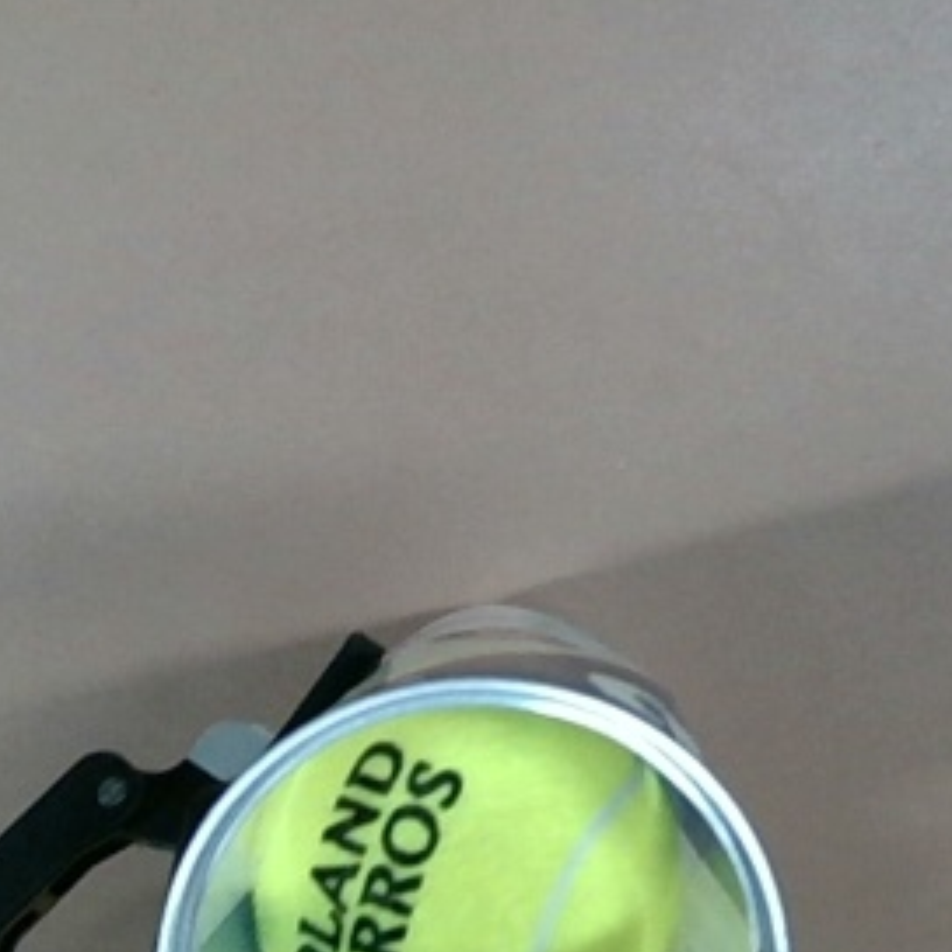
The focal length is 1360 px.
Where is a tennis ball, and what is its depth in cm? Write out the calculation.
Location: (467, 869)
Edges: (257, 903), (677, 903)
Span in pixels = 677 - 257 = 420 px
Actual span ~ 5.7 cm
Distance from the camera = focal length * actual span / span in pixels = 1360 * 5.7 / 420 = 18.5 cm
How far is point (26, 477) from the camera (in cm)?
35.5
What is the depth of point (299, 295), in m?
0.351
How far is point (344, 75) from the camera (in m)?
0.343
